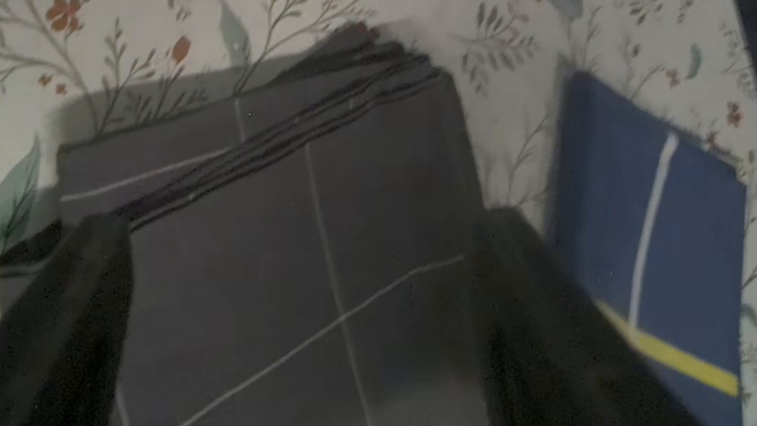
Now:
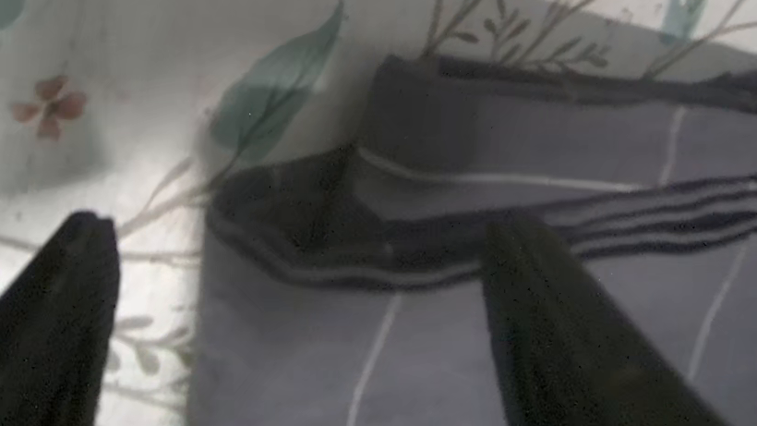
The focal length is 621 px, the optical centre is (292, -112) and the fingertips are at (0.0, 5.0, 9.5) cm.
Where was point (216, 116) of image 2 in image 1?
out of view
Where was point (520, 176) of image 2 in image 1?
[153, 171]
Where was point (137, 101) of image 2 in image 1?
out of view
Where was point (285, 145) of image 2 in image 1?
[33, 224]
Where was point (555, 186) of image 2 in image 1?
[177, 167]
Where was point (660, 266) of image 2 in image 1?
[253, 181]
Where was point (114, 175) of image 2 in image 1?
out of view
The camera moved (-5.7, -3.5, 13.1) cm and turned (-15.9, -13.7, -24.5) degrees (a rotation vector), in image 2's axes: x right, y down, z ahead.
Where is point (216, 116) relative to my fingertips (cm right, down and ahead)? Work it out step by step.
Same point in image 1: out of view, so can't triangulate
Depth ≈ 11.2 cm
Right of the camera ≈ -1.4 cm
Down from the camera ≈ 3.8 cm
From the fingertips = (right, down, depth) − fingertips = (-1.4, 3.8, 11.2) − (0.0, 5.0, 9.5) = (-1.4, -1.2, 1.7) cm
Would the fingertips close on that exact spot? no
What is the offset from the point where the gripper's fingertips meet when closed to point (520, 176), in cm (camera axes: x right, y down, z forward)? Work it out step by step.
Same point in image 1: (153, 171)
Lens distortion: small
Corrected for the turn = (153, 171) rotated by (15.9, 13.7, 24.5) degrees = (246, -64)
Shift in x = 246 − 520 = -274 px
Pixels from centre = 246 − 292 = -46 px
Depth = (focal length × move right − pixels from centre × move ahead) ÷ shift = (621 × (-5.7) − (-46) × 13.1) ÷ (-274) = (-3539.7 − (-602.6)) ÷ (-274) = -2937.1 ÷ (-274) = 10.7 cm
Right of the camera ≈ 3.9 cm
Down from the camera ≈ 4.6 cm
From the fingertips = (right, down, depth) − fingertips = (3.9, 4.6, 10.7) − (0.0, 5.0, 9.5) = (3.9, -0.4, 1.2) cm
Would the fingertips close on that exact spot? maybe
